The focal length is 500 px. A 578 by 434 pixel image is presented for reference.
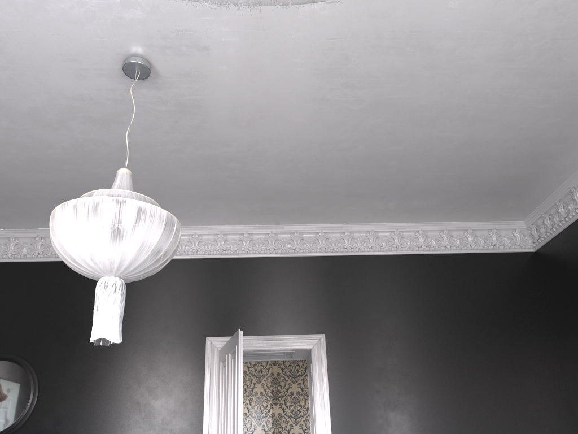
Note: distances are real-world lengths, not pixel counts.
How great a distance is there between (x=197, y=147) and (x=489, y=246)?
13.1 feet

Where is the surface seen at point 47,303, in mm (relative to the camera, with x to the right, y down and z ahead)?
(-2866, 903, 5944)

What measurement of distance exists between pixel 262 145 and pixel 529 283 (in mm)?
3922

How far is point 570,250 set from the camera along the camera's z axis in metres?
5.73

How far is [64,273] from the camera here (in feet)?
20.0

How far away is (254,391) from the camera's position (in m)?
14.0

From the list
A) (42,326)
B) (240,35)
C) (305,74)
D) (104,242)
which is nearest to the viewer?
(104,242)

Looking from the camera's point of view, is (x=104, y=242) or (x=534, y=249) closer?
(x=104, y=242)

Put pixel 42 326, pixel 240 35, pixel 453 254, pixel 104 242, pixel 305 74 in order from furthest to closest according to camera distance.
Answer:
pixel 453 254
pixel 42 326
pixel 305 74
pixel 240 35
pixel 104 242

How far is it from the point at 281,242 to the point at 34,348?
312 centimetres

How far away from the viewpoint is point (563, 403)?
5696 millimetres

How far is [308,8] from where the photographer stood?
330 centimetres

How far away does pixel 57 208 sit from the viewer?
2.87 metres

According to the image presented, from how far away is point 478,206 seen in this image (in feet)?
19.9

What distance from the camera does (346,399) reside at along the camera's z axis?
562 centimetres

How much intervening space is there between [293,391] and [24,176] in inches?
432

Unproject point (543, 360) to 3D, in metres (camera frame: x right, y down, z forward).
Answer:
(2.99, 1.57, 5.89)

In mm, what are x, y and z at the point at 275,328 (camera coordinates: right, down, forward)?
(-157, 1201, 5924)

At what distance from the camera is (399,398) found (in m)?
5.65

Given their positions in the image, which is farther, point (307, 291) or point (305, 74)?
point (307, 291)

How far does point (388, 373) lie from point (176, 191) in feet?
10.4

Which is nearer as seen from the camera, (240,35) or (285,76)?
(240,35)

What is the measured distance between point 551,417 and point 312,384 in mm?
2697
